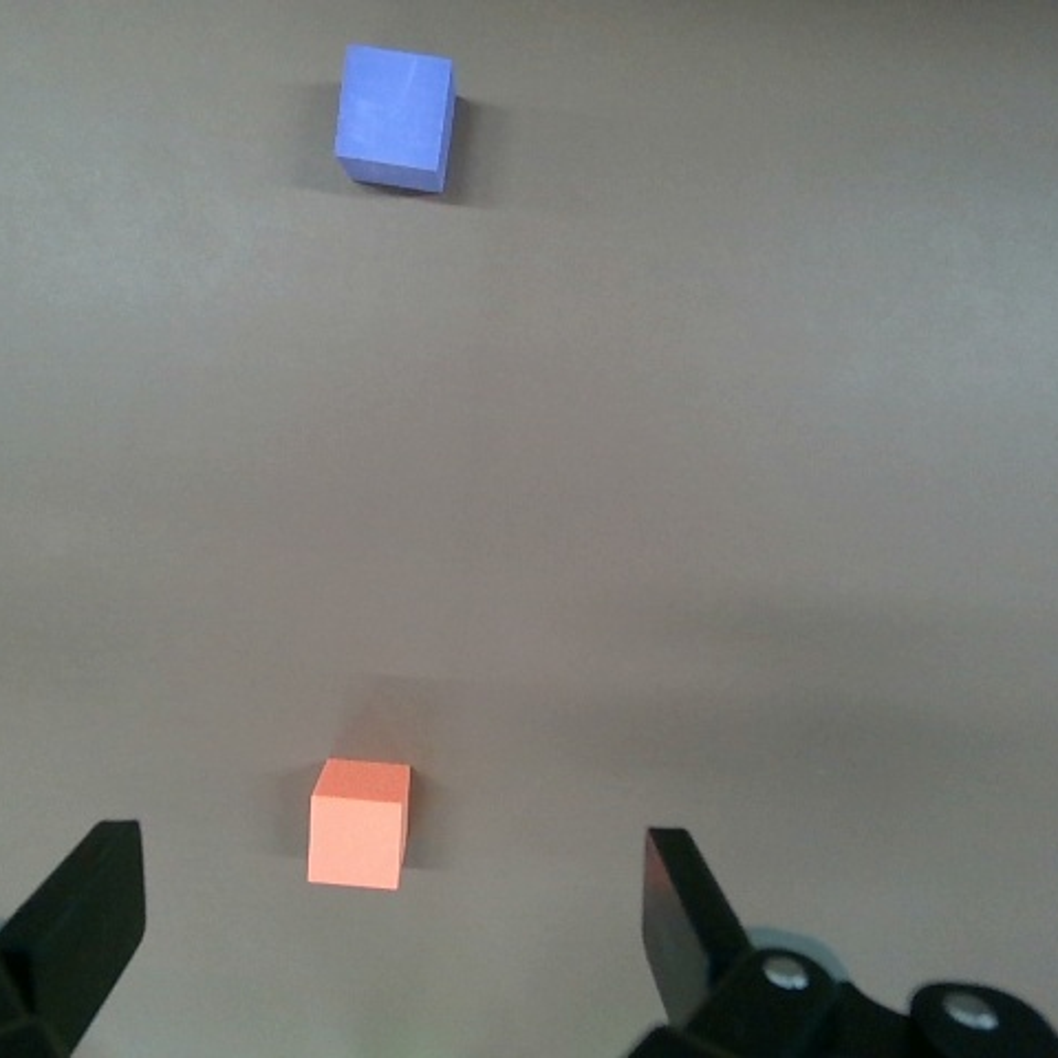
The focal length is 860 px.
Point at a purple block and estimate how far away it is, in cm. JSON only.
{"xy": [397, 120], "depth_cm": 48.2}
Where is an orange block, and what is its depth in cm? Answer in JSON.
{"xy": [362, 821], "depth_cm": 56.1}
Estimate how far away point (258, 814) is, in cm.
62.5
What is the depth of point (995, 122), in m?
0.526
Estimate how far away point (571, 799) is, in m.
0.616
